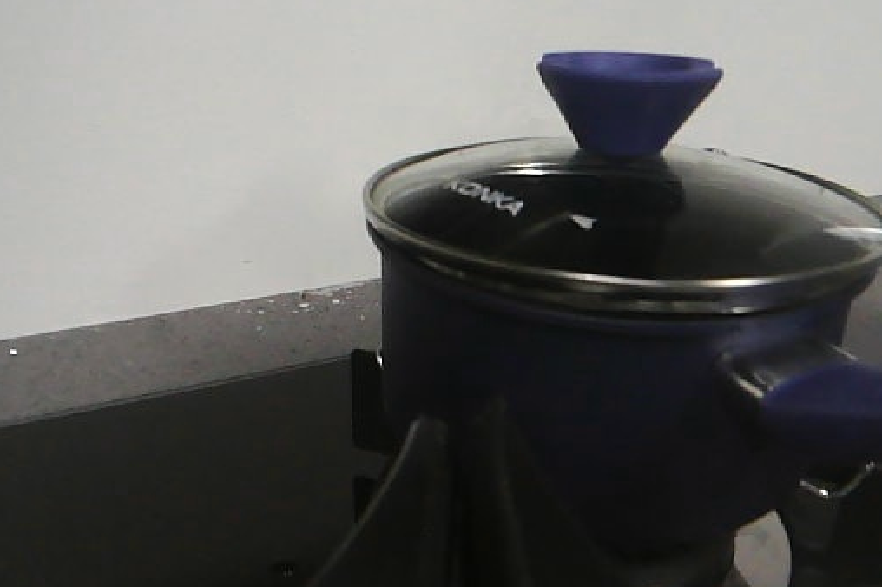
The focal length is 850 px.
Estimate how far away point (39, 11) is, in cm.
42.6
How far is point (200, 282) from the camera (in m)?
0.517
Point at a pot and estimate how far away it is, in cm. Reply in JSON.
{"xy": [622, 285], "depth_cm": 21.7}
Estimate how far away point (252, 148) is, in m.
0.499
